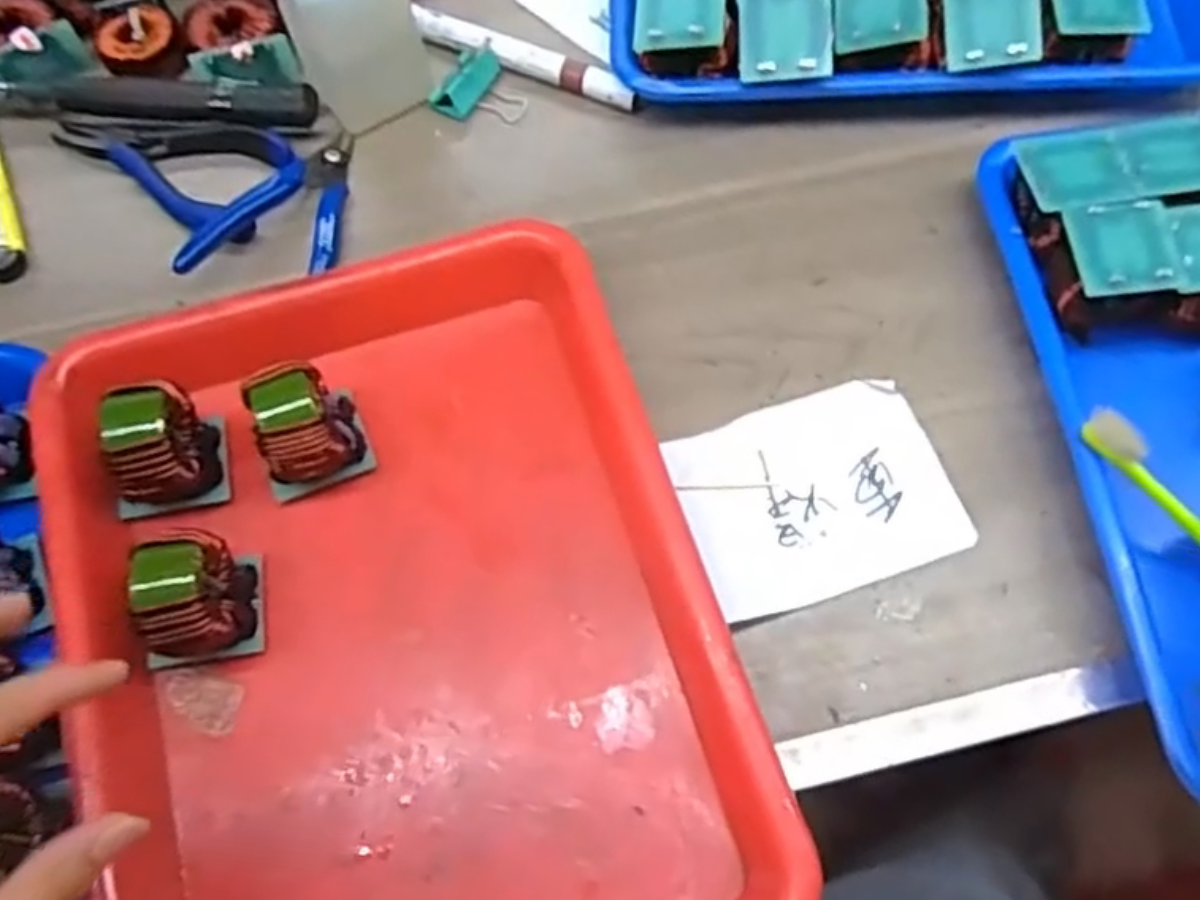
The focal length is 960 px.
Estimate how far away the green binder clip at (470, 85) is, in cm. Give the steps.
Opposite edges: (489, 49), (447, 117)
Actual size ≈ 4.3 cm
Size in the image = √((489 − 447)² + (117 − 49)²) = 80 px
Depth = focal length × actual size / size in the image = 960 × 4.3 / 80 = 51.6 cm
